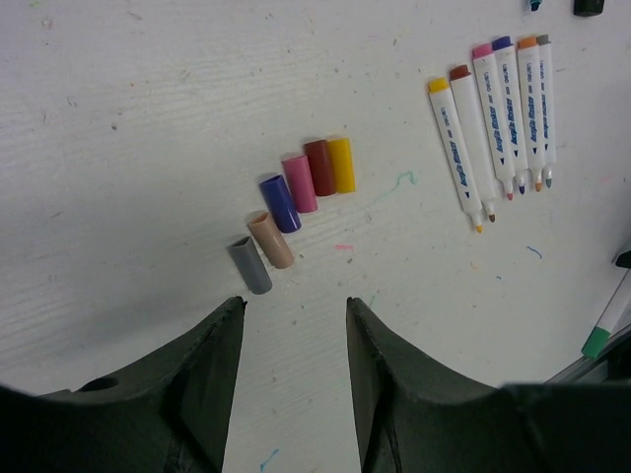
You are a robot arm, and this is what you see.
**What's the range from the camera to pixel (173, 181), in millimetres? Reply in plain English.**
Pixel (173, 181) is at a depth of 186 mm.

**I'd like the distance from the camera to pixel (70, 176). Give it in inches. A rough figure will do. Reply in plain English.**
The z-distance from the camera to pixel (70, 176) is 7 in.

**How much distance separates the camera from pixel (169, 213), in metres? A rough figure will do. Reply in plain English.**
Measured from the camera, pixel (169, 213) is 0.19 m away.

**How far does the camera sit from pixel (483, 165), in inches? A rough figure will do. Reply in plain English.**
Measured from the camera, pixel (483, 165) is 10 in away.

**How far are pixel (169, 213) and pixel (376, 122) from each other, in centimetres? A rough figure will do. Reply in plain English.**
The distance separating pixel (169, 213) and pixel (376, 122) is roughly 13 cm.

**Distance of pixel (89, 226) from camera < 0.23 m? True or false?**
true

